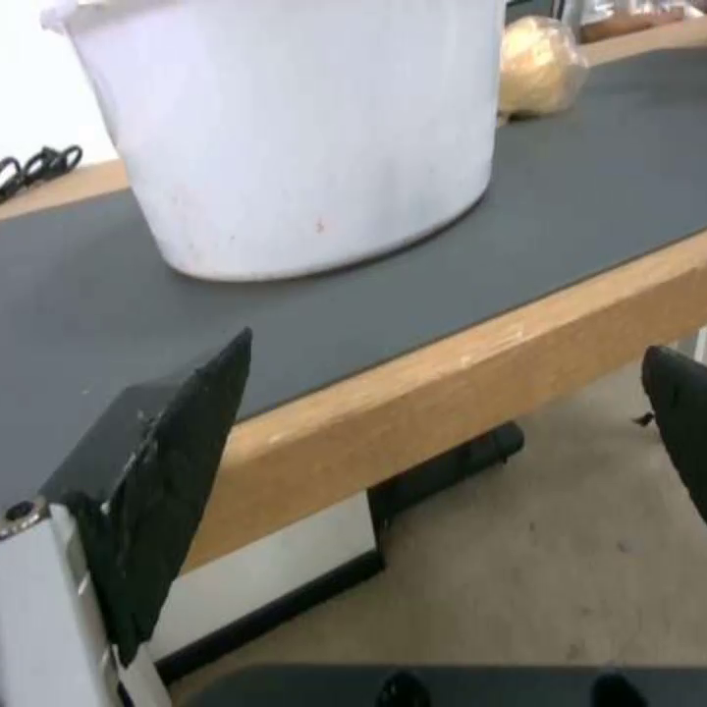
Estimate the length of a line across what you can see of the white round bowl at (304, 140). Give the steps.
Actual span ~ 17.4 cm
Edge pixels: (113, 140), (494, 140)
Apparent span = 494 - 113 = 381 px
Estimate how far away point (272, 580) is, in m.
1.016
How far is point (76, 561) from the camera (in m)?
0.066
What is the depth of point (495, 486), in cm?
121.6
